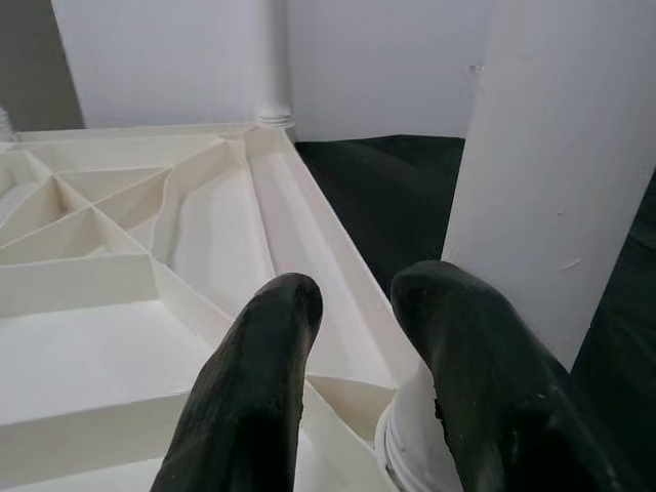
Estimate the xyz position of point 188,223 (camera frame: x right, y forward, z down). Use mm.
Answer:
(-106, 314, -13)

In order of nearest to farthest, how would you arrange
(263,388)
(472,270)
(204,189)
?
(263,388)
(472,270)
(204,189)

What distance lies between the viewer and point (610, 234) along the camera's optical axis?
0.249ft

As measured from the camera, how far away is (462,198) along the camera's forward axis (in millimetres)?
89

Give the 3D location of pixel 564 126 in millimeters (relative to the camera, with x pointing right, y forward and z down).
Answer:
(40, 70, -19)

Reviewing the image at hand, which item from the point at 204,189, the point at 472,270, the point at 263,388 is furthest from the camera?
the point at 204,189

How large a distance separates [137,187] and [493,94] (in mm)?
297

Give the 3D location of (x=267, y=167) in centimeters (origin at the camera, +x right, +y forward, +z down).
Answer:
(-6.7, 45.5, -8.0)

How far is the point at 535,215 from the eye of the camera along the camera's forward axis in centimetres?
7.6

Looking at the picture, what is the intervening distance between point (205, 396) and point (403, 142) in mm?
538

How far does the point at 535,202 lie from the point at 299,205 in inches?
11.43

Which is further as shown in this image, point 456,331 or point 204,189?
point 204,189

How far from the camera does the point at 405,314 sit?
0.298 feet

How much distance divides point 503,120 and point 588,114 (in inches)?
0.53

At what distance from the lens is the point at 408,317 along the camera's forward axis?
90 millimetres

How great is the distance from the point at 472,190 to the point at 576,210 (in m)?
0.020

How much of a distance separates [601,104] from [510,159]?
0.052 feet

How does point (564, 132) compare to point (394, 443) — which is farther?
point (394, 443)

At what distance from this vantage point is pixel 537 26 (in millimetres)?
69

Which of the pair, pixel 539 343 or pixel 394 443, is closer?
pixel 539 343

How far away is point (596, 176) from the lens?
0.071m

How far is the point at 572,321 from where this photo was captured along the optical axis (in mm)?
82

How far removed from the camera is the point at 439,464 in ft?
0.299
